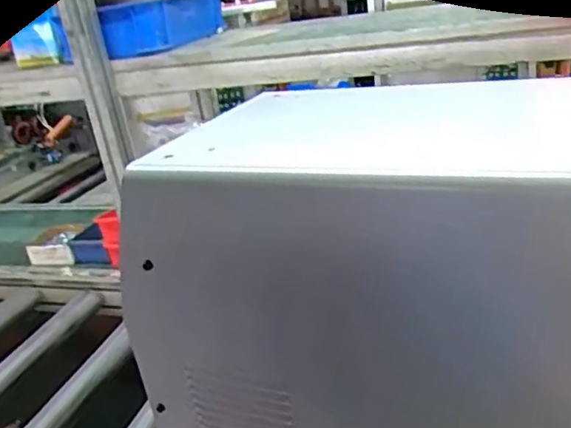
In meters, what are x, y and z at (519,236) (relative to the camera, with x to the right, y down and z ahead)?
(0.166, 0.016, 0.407)

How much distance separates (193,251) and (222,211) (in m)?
0.041

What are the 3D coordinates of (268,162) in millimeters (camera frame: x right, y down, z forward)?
(-13, -38, 420)

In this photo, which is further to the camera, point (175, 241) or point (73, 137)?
point (73, 137)

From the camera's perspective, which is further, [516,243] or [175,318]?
[175,318]

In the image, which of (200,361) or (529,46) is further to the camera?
(529,46)

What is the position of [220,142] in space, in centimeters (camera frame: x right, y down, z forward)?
(-4.9, -5.4, 43.9)

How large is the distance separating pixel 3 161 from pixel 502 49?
66.57 inches

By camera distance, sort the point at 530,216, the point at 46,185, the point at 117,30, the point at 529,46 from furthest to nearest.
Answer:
the point at 46,185 > the point at 117,30 > the point at 529,46 > the point at 530,216

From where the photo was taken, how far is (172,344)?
18.63 inches

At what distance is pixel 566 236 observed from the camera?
1.290ft

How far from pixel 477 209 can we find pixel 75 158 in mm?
1939

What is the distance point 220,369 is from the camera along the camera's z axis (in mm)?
480

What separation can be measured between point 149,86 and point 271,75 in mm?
239

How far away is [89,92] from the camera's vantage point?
0.942 m

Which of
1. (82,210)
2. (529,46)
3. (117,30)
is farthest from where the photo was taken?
(82,210)

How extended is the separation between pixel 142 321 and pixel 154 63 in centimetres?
55.9

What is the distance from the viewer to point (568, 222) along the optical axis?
391 mm

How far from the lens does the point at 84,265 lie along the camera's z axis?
1.223 meters

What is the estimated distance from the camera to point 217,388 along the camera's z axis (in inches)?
19.31

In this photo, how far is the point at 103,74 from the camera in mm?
948

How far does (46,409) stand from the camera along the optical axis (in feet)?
2.712

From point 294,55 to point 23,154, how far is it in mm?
1539
